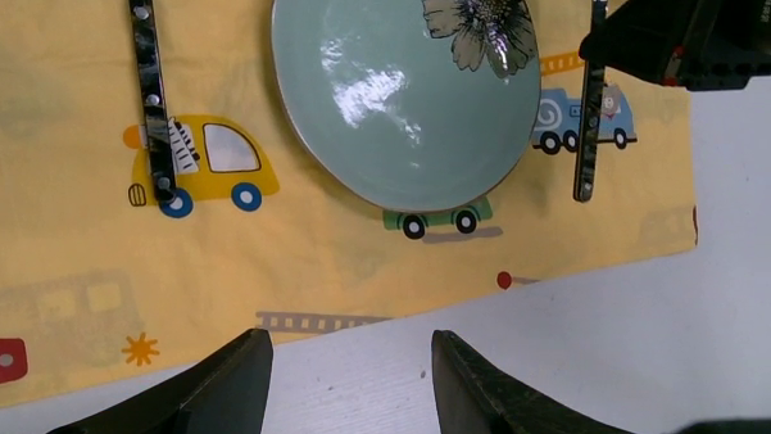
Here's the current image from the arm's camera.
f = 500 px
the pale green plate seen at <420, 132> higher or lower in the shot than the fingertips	Higher.
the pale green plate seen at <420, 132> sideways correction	Right by 43 mm.
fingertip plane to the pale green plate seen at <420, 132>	217 mm.
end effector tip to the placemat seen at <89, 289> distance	201 mm.
